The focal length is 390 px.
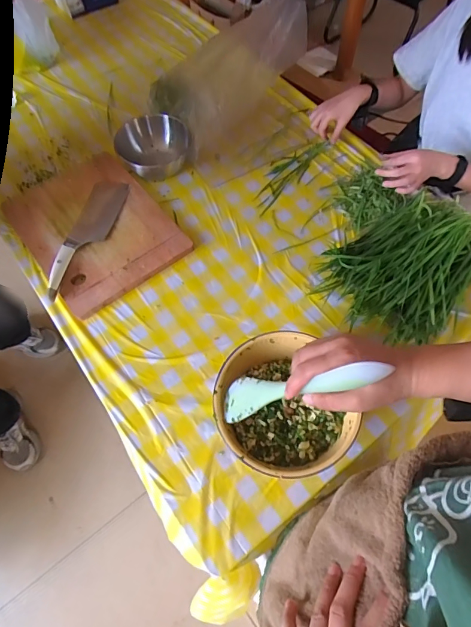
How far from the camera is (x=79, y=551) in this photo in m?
1.203

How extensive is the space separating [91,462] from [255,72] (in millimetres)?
1303

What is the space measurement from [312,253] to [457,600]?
0.630m

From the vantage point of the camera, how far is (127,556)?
121.6cm

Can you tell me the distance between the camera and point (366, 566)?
357 millimetres

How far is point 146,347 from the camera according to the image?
27.86 inches

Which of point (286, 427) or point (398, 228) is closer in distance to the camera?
point (286, 427)

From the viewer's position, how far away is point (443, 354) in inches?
14.63

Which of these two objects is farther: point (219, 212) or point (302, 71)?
point (302, 71)

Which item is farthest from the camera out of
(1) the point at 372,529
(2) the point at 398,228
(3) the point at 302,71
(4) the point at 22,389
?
(3) the point at 302,71

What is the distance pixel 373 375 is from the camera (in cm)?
33.3

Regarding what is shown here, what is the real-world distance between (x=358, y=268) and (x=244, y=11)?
2207 millimetres

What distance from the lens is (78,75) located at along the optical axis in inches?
43.23

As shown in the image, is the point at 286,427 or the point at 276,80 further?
the point at 276,80

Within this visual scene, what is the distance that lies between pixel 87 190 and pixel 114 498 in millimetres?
986

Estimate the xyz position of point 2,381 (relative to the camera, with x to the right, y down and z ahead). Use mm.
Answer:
(-794, 233, 1376)

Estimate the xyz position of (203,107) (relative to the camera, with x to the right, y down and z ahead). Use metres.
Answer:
(-0.075, -0.485, 0.934)

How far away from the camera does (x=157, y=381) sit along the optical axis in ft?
2.219

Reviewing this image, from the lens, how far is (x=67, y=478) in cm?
131.7

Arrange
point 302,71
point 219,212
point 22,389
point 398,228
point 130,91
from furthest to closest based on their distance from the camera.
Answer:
point 302,71
point 22,389
point 130,91
point 219,212
point 398,228

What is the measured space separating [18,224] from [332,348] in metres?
0.723

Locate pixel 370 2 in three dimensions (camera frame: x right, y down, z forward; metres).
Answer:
(0.714, -1.645, 2.068)

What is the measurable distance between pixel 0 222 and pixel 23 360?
2.382 feet
